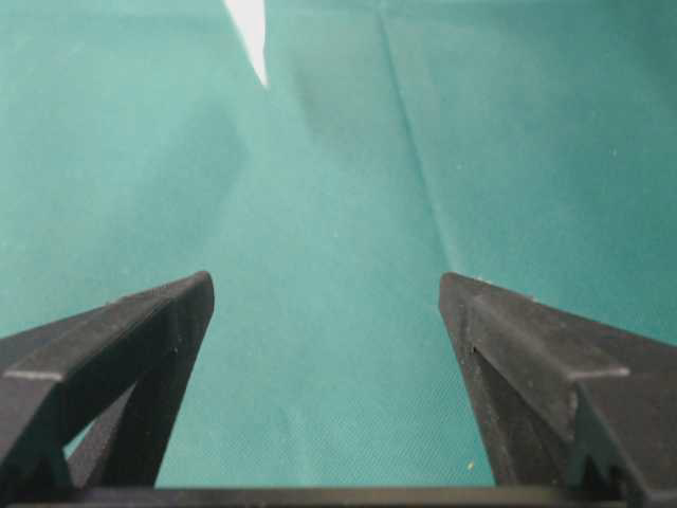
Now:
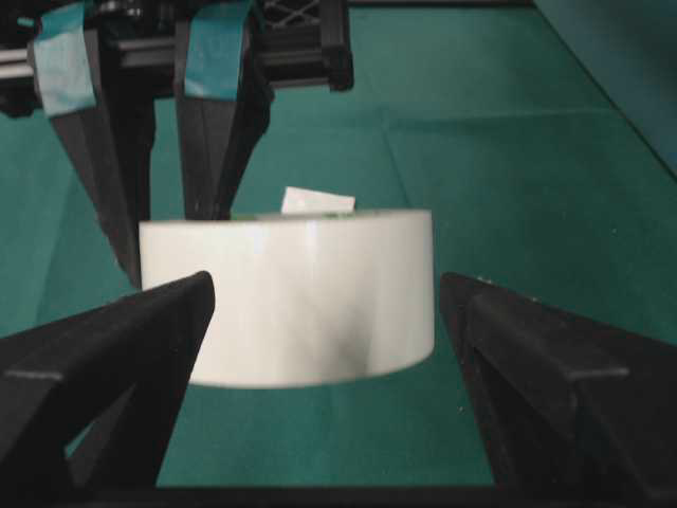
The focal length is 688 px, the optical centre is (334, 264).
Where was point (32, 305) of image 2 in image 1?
out of view
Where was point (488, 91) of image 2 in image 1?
out of view
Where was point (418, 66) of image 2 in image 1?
out of view
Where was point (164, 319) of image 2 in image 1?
on the gripper
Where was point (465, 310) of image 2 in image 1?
on the gripper
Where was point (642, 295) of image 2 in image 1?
out of view
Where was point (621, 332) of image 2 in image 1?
on the gripper
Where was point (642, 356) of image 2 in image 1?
on the gripper
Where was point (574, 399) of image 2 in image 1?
on the gripper
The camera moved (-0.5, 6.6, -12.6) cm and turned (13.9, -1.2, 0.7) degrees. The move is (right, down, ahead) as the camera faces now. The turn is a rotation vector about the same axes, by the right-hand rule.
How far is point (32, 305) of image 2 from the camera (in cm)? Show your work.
Match in image 1: out of view, so can't triangulate
Depth by eye ≈ 41.1 cm
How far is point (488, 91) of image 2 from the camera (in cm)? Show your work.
Match in image 1: out of view, so can't triangulate
Depth by eye ≈ 64.7 cm
